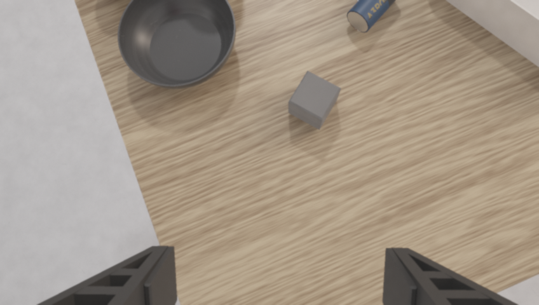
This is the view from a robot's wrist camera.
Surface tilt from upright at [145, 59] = 49°
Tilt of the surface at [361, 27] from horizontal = 90°
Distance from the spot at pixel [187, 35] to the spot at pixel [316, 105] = 0.149 m
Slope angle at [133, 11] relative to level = 77°
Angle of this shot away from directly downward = 12°
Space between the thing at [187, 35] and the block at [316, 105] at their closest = 0.067 m
